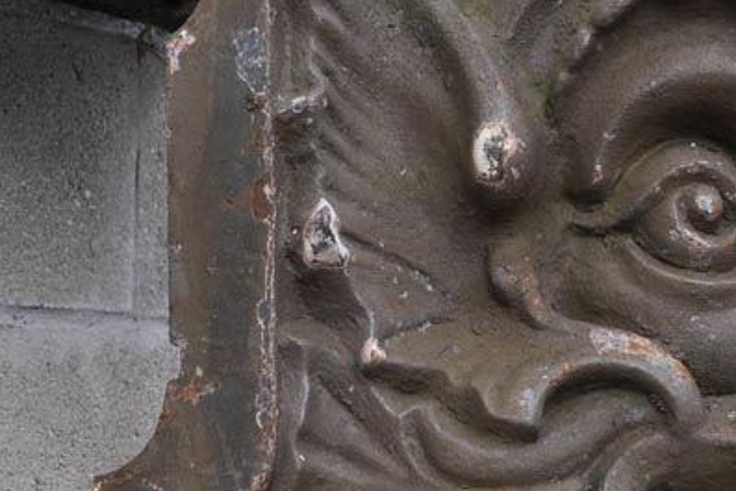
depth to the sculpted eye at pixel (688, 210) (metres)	1.59
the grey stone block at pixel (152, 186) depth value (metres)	1.92
